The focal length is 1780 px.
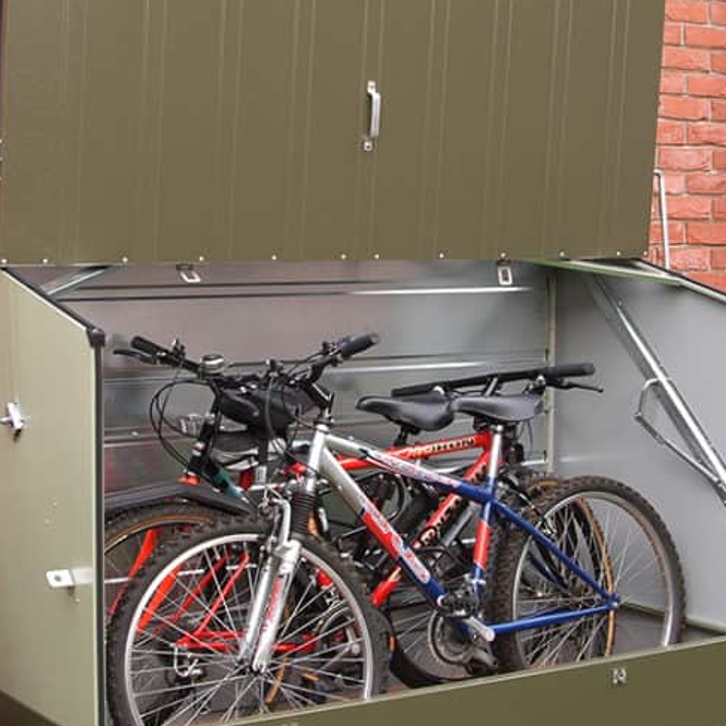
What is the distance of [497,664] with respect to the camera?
534 centimetres

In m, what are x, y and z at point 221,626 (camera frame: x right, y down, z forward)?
(-0.38, 0.71, 4.79)

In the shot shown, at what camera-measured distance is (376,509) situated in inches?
202

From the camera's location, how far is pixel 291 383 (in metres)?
5.06

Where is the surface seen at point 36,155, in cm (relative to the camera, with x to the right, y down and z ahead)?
(-81, -52, 442)

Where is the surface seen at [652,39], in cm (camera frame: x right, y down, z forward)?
(88, -98, 543)

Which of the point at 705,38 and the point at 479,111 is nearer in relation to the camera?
the point at 479,111

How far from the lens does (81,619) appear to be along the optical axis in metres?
4.28

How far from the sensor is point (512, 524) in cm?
535

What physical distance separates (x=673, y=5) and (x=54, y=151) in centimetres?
286

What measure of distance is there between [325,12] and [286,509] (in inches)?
52.3

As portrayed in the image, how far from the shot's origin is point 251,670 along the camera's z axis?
4710 millimetres

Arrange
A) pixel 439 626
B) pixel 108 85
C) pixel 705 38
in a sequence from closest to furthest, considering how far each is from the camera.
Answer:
pixel 108 85
pixel 439 626
pixel 705 38

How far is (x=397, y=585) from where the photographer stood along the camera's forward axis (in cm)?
527

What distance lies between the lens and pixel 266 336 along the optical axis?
5507 mm

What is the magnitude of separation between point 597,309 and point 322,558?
1.75m

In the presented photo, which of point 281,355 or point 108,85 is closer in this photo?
point 108,85

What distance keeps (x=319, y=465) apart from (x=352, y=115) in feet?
3.19

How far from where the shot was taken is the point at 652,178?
5565 millimetres

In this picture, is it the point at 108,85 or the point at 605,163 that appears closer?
the point at 108,85

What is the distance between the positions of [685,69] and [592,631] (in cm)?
213

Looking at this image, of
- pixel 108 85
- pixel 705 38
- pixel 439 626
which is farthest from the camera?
pixel 705 38

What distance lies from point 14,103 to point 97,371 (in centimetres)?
72
